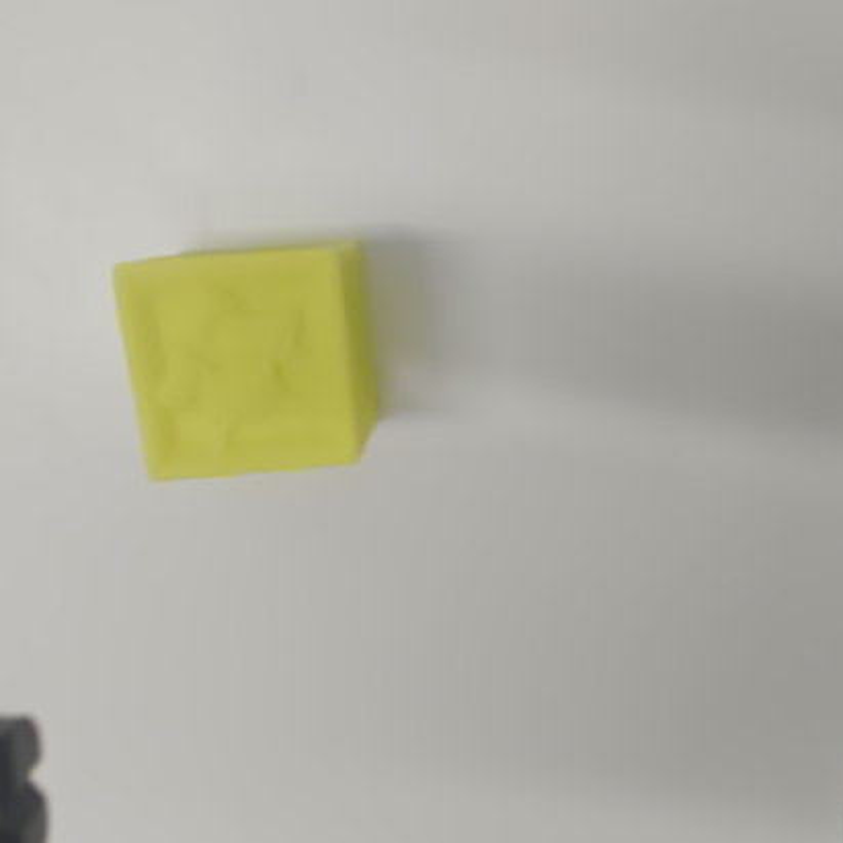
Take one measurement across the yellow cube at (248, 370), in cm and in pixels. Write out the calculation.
Real size: about 5.3 cm
Edges: (236, 254), (259, 470)
Size in pixels = sqrt((259 - 236)^2 + (470 - 254)^2) = 217 px
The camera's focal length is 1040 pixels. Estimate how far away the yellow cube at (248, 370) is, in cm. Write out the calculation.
Depth = focal length * real size / size in pixels = 1040 * 5.3 / 217 = 25.4 cm
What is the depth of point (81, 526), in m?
0.32
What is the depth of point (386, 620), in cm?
33.1
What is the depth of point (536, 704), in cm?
33.8
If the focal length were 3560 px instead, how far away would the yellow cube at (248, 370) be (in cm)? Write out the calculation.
Depth = focal length * real size / size in pixels = 3560 * 5.3 / 217 = 86.9 cm
